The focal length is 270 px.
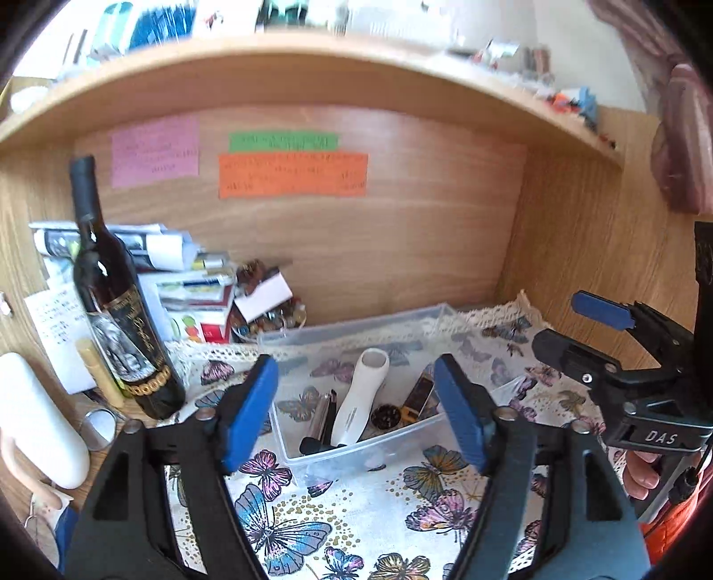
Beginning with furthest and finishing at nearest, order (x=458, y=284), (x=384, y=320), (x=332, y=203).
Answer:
(x=458, y=284) → (x=332, y=203) → (x=384, y=320)

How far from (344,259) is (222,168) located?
228 mm

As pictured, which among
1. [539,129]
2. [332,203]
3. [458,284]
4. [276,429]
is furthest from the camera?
[458,284]

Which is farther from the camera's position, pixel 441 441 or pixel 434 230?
pixel 434 230

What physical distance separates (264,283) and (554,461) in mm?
333

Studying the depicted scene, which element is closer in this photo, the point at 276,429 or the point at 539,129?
the point at 276,429

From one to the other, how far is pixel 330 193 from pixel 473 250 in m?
0.287

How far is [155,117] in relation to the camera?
23.4cm

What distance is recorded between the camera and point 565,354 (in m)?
0.104

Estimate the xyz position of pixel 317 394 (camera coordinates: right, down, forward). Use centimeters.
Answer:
(-4.7, 12.6, 30.6)

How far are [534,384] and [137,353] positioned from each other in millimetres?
498

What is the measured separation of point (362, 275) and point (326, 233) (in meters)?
0.094

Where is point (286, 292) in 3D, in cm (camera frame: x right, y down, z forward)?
(-9.0, 0.5, 34.3)

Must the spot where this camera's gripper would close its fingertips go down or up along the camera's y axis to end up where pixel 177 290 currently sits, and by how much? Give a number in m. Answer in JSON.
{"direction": "up", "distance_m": 0.033}

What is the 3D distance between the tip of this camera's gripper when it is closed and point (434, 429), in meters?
0.149

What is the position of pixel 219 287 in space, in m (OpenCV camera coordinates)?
(-0.152, -0.001, 0.275)

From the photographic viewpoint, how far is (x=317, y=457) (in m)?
0.169

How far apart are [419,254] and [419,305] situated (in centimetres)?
10.4

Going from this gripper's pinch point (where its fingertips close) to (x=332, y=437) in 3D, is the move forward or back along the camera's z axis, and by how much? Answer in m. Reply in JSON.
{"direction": "forward", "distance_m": 0.111}

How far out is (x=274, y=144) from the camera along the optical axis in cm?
31.2

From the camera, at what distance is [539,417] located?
0.889ft

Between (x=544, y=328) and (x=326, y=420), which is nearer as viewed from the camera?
(x=326, y=420)

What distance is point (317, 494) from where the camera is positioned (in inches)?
7.66

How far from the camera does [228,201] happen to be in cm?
33.2

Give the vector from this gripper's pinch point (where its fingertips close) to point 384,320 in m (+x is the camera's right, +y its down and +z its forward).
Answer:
(0.036, 0.005, 0.213)

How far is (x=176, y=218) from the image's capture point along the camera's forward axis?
31.7 centimetres

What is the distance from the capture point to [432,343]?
402 mm
